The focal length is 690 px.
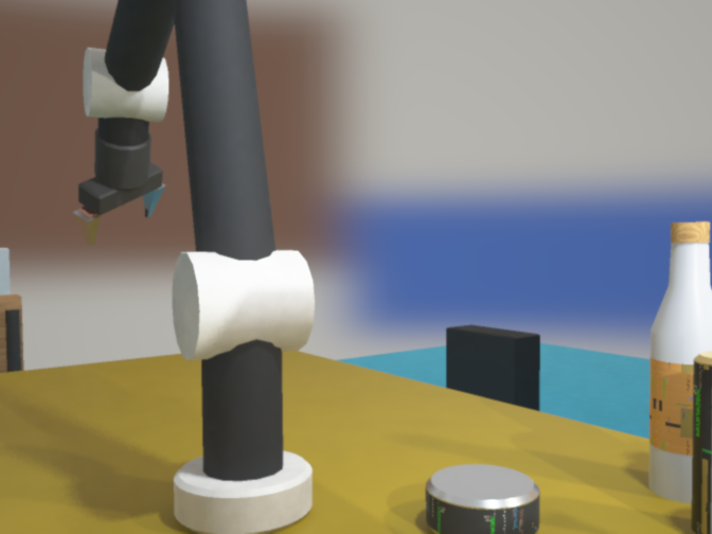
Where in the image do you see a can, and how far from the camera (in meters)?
(481, 501), 0.484 meters

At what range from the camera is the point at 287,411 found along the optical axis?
0.878 meters

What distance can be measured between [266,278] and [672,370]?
0.341 m

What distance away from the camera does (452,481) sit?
1.711ft

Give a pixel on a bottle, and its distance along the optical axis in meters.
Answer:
[674,358], 0.565 meters

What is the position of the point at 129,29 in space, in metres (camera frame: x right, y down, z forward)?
(-0.253, -0.266, 0.774)

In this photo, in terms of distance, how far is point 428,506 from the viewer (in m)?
0.514

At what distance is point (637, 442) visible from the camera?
73.2 cm

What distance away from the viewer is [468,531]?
0.484 metres

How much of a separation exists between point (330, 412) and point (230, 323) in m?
0.393

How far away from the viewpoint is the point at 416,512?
1.811 feet

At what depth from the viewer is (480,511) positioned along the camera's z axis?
0.481 meters

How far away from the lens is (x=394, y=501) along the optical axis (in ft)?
1.885

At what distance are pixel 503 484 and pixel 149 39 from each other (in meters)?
0.609

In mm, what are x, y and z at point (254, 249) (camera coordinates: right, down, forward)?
(-79, -13, 535)
